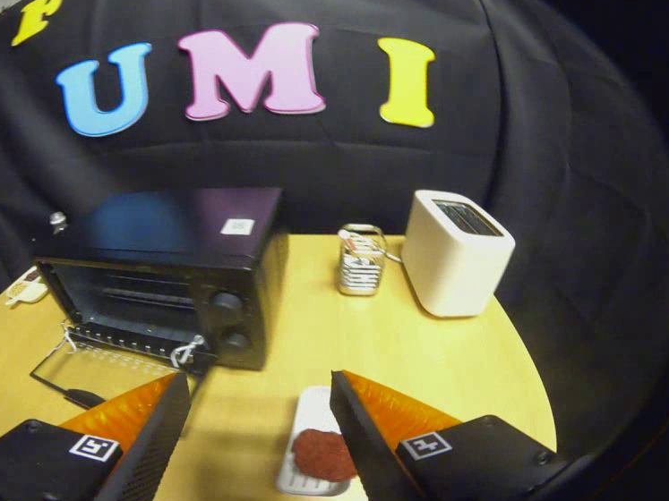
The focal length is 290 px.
### How far are the small white ribbed tray at (310,412) and point (409,415) from each other, in inches? Roughly is fine. Leave out the unit.
8

### How far apart are point (437,398) and point (221,98) in real space, point to point, in inches? Roughly is fine. Leave out the unit.
33

### farther from camera: the small white ribbed tray at (310,412) or point (371,204)?
point (371,204)

### Work out how far point (340,193) is from the camera's viewpoint. (Unit: inches) Roughly is fine. Leave out the unit.
32

### From this vantage point, how far off is point (437,398), in inches? Roughly is fine. Leave out the unit.
12

